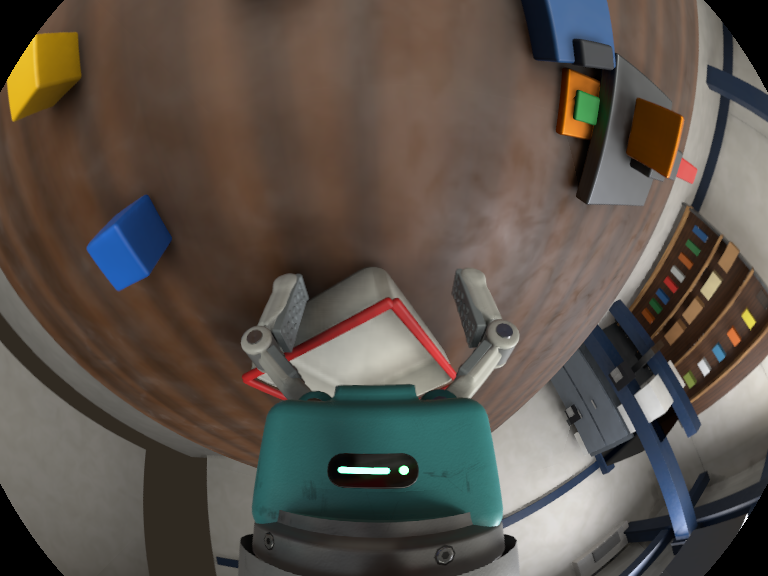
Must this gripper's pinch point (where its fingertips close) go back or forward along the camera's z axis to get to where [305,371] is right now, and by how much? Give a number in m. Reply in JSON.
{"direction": "forward", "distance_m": 0.067}

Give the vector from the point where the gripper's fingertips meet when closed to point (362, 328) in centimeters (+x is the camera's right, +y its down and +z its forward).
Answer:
(-1.2, 3.0, 5.2)

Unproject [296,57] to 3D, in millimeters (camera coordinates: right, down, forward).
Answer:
(-32, -84, 65)

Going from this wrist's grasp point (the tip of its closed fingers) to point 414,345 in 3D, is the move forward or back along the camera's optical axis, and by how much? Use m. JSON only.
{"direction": "forward", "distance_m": 0.082}

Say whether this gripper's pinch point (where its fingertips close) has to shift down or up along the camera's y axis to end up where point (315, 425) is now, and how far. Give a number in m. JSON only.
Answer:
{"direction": "down", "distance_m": 0.034}

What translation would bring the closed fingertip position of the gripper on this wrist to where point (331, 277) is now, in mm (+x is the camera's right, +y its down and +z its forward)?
(-26, -3, 20)

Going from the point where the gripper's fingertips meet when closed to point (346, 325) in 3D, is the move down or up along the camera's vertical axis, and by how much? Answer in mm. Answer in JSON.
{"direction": "down", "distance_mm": 20}

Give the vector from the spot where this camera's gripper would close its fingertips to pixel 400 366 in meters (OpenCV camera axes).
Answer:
(0.017, 0.072, 0.101)

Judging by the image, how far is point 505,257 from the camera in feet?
0.531

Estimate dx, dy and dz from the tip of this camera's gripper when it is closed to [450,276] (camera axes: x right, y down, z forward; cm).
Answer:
(4.5, -0.5, 4.2)

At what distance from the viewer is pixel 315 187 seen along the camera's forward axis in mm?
104

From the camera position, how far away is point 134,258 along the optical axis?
69 millimetres

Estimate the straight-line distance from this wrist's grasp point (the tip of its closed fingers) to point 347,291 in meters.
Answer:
0.020

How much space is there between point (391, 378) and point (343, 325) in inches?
5.32

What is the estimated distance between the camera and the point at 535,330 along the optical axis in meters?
0.255

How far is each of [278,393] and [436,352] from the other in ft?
0.340

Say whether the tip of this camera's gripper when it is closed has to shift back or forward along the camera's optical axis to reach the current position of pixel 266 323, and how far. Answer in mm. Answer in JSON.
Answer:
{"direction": "back", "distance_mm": 27}

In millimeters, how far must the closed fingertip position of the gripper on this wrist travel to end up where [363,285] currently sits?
11

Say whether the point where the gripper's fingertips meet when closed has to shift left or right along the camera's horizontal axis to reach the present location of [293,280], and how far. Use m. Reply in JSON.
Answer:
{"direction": "left", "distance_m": 0.038}
